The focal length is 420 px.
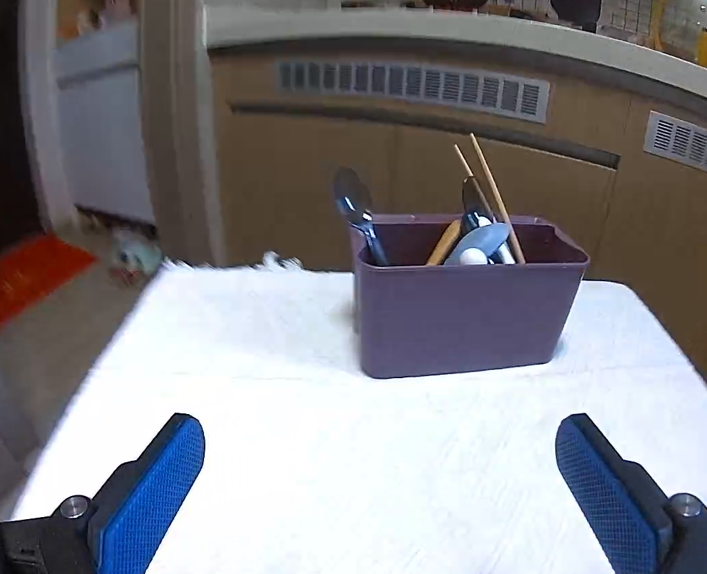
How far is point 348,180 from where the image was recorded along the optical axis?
1.068 ft

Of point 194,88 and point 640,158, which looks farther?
point 194,88

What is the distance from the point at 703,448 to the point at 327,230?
34.97 inches

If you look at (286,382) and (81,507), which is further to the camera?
(286,382)

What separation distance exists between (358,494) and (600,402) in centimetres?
21.7

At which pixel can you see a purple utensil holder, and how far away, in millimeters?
(467, 319), 309 millimeters

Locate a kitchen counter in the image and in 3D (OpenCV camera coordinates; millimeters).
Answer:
(518, 36), at (279, -438, 589)

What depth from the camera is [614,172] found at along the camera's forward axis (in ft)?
2.11

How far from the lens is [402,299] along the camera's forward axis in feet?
0.96

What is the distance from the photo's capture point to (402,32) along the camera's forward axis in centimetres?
67.6

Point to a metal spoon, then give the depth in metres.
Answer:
(355, 213), 0.326 metres

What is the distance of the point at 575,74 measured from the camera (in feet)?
1.95

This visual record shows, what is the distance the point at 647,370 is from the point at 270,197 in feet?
3.01

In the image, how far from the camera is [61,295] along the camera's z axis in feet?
4.47

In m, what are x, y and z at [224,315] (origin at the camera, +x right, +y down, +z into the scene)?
(-0.129, 0.028, 0.405)

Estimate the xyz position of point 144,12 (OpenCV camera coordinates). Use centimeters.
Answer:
(-53.2, -67.9, 77.6)

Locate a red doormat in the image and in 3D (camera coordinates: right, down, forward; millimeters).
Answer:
(23,278), at (-1506, -45, 1461)

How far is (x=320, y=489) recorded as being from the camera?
0.25m

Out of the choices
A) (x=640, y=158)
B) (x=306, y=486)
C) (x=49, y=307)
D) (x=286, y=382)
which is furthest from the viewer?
(x=49, y=307)

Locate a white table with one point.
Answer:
(383, 511)

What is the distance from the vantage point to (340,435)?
28.5 cm

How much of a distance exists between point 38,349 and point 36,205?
114.2 cm
